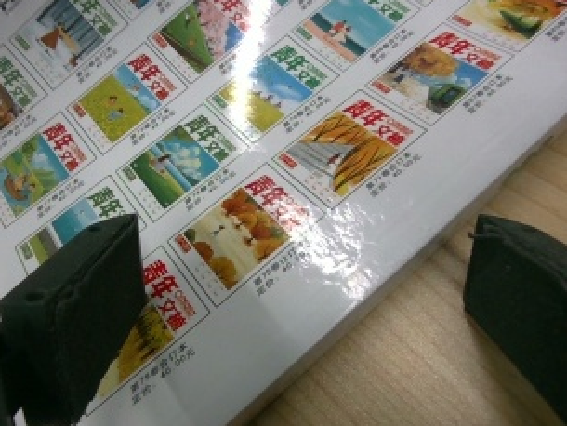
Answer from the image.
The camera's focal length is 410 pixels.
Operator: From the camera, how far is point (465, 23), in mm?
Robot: Roughly 127 mm.
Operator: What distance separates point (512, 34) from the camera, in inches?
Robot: Roughly 4.8 in.
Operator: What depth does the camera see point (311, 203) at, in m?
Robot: Roughly 0.110 m.
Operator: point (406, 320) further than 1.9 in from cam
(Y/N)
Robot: Y.
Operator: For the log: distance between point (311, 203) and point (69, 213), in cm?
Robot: Roughly 6.8 cm.
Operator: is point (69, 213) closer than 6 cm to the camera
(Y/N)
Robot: N.
